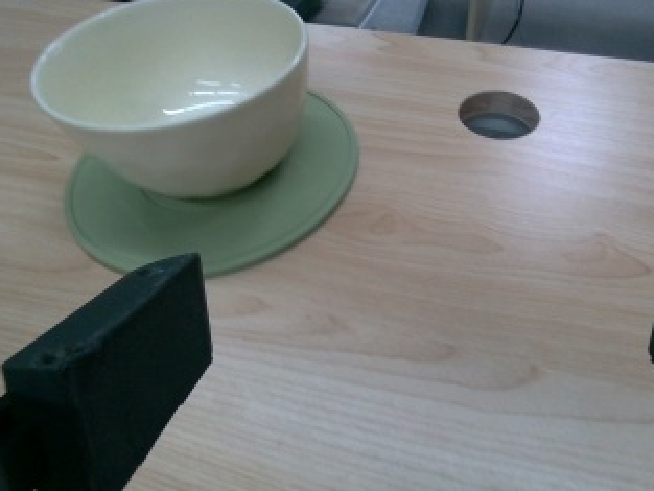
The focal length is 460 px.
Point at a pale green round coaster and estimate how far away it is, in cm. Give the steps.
Location: (136, 226)
Edge pixels: (76, 237), (357, 157)
Size in the image = √((357 - 76)² + (237 - 157)²) = 292 px
True size ≈ 14.8 cm
Distance from the camera = focal length × true size / size in the image = 460 × 14.8 / 292 = 23.3 cm
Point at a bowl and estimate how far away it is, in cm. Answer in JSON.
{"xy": [170, 80], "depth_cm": 25.8}
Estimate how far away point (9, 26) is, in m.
0.377
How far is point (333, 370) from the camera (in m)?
0.180
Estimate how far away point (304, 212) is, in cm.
22.8
